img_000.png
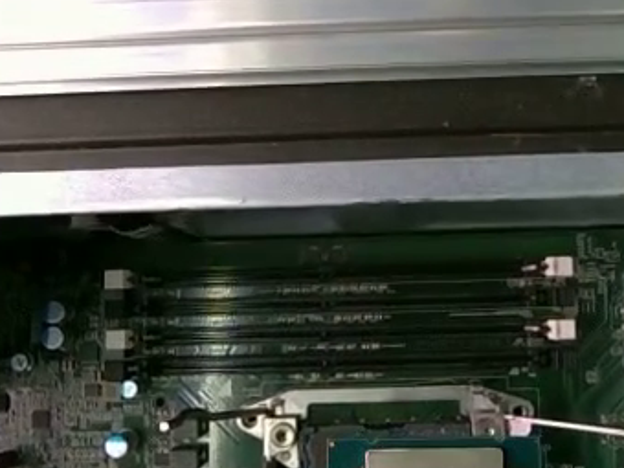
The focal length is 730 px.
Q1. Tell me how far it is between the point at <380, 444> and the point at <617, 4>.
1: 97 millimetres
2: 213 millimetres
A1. 2: 213 millimetres

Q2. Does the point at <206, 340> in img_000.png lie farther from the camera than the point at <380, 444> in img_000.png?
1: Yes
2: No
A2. 1: Yes

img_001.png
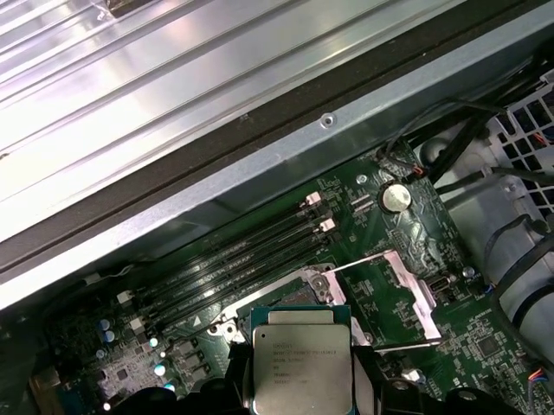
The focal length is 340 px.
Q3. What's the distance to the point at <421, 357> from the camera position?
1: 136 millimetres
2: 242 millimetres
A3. 2: 242 millimetres

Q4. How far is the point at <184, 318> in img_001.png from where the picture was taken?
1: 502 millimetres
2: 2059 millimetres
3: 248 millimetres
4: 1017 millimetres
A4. 3: 248 millimetres

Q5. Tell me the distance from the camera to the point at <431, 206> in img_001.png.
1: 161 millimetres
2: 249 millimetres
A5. 2: 249 millimetres

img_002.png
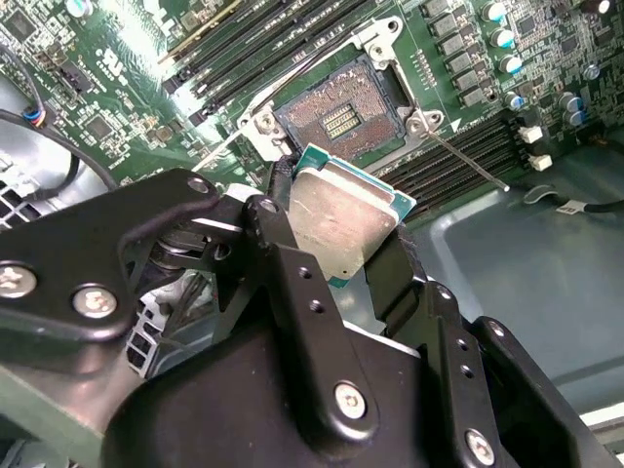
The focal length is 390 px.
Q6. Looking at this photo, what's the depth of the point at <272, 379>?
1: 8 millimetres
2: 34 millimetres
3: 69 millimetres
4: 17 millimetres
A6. 3: 69 millimetres

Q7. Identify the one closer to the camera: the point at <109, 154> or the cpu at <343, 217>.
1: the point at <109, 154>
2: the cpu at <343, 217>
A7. 2: the cpu at <343, 217>

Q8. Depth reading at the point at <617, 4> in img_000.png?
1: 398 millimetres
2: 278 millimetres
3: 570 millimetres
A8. 2: 278 millimetres

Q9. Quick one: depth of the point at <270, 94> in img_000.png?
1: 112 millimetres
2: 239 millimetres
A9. 1: 112 millimetres

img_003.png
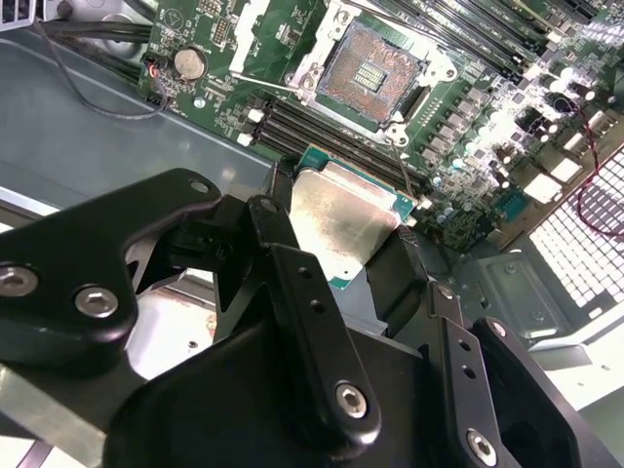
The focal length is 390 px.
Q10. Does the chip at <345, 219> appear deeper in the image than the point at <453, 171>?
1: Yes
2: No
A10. 2: No

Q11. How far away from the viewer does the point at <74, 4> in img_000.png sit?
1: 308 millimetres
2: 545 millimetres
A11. 1: 308 millimetres

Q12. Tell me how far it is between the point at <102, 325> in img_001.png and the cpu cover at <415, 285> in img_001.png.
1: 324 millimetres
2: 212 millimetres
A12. 2: 212 millimetres

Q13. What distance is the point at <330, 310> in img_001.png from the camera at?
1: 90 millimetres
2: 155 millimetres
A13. 2: 155 millimetres

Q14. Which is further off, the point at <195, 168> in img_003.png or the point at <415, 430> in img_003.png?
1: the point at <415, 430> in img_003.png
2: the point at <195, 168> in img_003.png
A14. 2: the point at <195, 168> in img_003.png

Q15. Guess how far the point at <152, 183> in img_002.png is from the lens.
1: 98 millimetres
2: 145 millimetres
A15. 1: 98 millimetres

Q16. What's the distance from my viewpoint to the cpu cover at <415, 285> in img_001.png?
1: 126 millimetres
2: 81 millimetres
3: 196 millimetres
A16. 3: 196 millimetres

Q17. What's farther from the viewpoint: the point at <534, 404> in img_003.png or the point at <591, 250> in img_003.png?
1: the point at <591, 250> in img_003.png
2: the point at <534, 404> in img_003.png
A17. 1: the point at <591, 250> in img_003.png

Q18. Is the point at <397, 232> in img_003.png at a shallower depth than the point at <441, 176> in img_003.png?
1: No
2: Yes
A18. 2: Yes

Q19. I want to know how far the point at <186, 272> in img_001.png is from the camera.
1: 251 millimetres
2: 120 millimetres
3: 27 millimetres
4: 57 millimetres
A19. 1: 251 millimetres

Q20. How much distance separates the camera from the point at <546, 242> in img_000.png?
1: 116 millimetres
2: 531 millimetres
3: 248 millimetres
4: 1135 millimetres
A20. 3: 248 millimetres

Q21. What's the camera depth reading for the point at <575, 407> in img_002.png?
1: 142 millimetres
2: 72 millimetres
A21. 1: 142 millimetres

